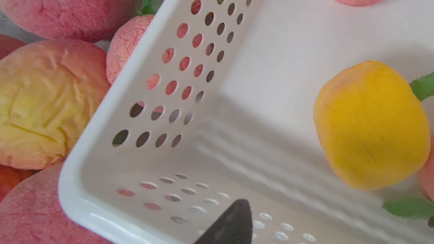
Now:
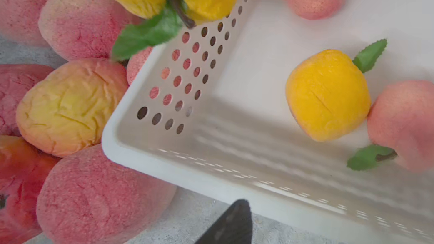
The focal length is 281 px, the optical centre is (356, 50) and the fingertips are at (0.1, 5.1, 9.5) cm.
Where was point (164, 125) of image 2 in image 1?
[154, 143]
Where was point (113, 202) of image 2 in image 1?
out of view
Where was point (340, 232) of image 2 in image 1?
out of view
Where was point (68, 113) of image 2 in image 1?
[23, 123]
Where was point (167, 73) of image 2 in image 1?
[155, 80]
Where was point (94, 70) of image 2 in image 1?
[60, 61]
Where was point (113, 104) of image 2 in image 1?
[87, 110]
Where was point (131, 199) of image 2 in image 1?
out of view
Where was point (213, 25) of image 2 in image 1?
[221, 7]
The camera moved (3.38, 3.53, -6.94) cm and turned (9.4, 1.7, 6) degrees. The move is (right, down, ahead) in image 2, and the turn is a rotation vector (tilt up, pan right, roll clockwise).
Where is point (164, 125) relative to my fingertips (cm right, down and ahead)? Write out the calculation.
Same point in image 1: (154, 143)
Lens distortion: small
With the camera's turn undone = (154, 143) rotated by (-9.4, -1.7, -6) degrees = (139, 225)
Disparity in y = 225 - 125 = 100 px
Pixels from centre = 225 - 50 = 175 px
Depth = (focal length * move down - pixels from centre * move ahead) / disparity = (281 * 3.53 - 175 * (-6.94)) / 100 = (991.93 - (-1214.5)) / 100 = 2206.43 / 100 = 22.1 cm
Right of the camera ≈ -15.1 cm
Down from the camera ≈ 5.4 cm
From the fingertips = (right, down, depth) - fingertips = (-15.1, 5.4, 22.1) - (0.1, 5.1, 9.5) = (-15.2, 0.3, 12.6) cm
Would closing now pinch that exact spot? no
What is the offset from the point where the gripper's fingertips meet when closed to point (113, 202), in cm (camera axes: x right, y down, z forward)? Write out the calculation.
Same point in image 1: out of view, so can't triangulate
Estimated depth ≈ 18.2 cm
Right of the camera ≈ -15.8 cm
Down from the camera ≈ 9.2 cm
From the fingertips = (right, down, depth) - fingertips = (-15.8, 9.2, 18.2) - (0.1, 5.1, 9.5) = (-15.9, 4.1, 8.7) cm
Would closing now pinch that exact spot? no
